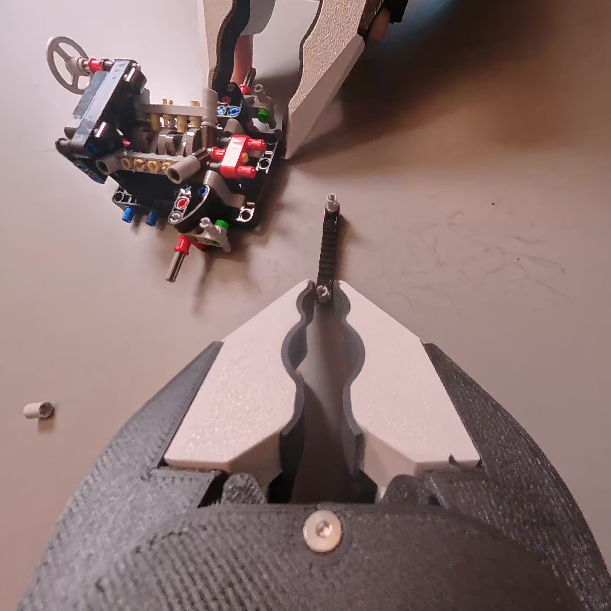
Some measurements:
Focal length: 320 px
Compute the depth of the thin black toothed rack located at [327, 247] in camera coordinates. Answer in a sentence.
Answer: The scene depth at the thin black toothed rack located at [327, 247] is 6.2 in.
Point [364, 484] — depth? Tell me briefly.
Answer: Point [364, 484] lies at roughly 5.0 in from the camera.
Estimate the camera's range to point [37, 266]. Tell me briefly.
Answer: The camera sees point [37, 266] at a depth of 7.7 in.
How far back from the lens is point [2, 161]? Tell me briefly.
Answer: From the lens, point [2, 161] is about 9.0 in away.
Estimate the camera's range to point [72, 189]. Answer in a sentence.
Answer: Seen from the camera, point [72, 189] lies at a depth of 8.2 in.
